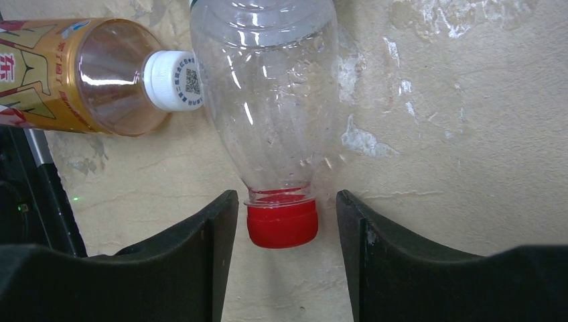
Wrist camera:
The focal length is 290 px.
| closer one (the red cap seen at (282, 225), the yellow bottle seen at (93, 78)) | the red cap |
| breadth of the red cap seen at (282, 225) | 0.018 metres |
| the red cap seen at (282, 225) len | 0.030 metres |
